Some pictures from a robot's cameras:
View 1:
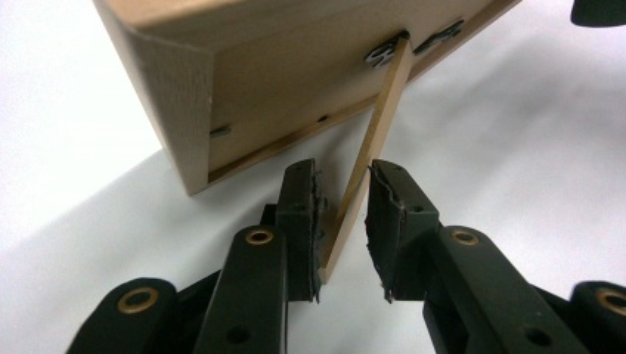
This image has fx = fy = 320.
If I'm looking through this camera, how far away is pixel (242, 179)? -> 5.8in.
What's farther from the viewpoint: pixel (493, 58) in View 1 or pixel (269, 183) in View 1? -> Pixel (493, 58) in View 1.
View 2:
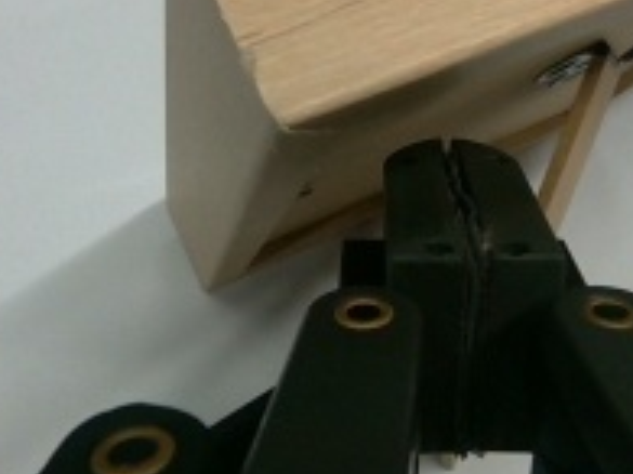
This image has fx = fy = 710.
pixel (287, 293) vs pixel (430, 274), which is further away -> Pixel (287, 293).
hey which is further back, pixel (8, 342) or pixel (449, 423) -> Pixel (8, 342).
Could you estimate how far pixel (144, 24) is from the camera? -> 8.8in.
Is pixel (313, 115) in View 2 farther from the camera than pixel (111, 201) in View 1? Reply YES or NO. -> NO.
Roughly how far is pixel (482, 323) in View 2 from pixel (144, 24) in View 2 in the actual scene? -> 7.2in.
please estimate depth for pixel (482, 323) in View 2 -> 2.9in.
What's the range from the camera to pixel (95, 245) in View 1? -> 5.0in.
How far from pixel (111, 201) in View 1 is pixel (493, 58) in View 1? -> 9.4in.
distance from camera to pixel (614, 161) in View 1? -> 7.0in.
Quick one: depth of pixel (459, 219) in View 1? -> 5.8in.
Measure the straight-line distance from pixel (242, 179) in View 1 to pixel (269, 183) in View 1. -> 0.5in.
